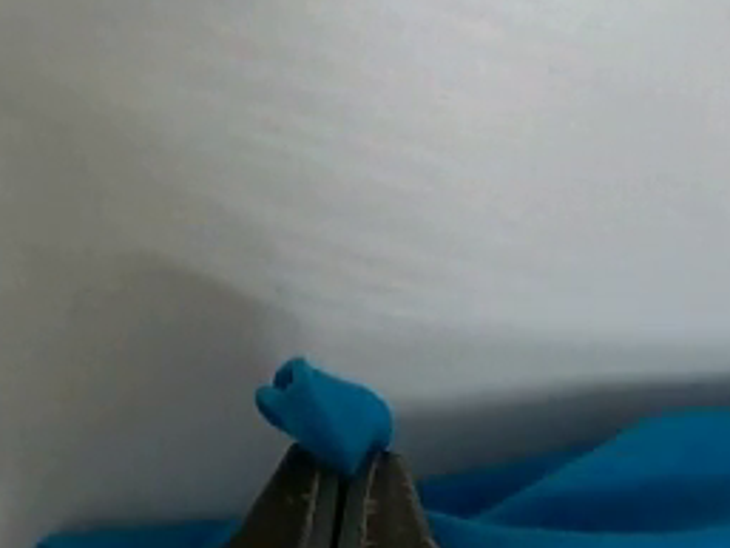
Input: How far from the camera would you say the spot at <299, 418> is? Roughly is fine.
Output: Approx. 14cm
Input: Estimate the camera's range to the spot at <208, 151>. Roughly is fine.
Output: Approx. 16cm
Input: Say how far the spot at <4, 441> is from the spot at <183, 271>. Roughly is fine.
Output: Approx. 4cm
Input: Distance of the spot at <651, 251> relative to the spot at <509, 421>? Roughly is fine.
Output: Approx. 4cm
